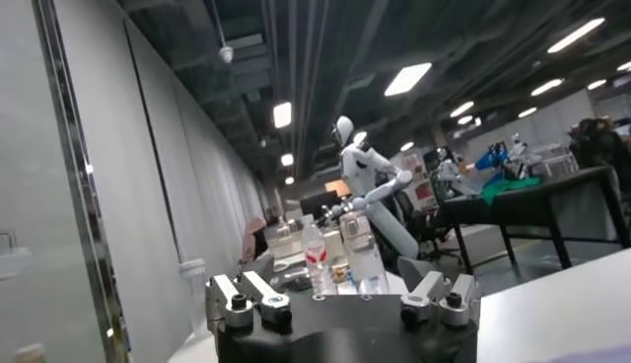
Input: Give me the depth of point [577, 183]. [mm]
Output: I'd estimate 2114 mm.
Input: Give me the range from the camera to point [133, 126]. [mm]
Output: About 2731 mm.
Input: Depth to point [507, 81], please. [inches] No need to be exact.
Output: Somewhere near 296 in.
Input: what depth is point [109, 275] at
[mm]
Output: 633 mm or so.
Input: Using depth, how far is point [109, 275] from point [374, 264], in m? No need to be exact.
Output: About 0.52 m.
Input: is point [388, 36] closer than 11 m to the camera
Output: yes
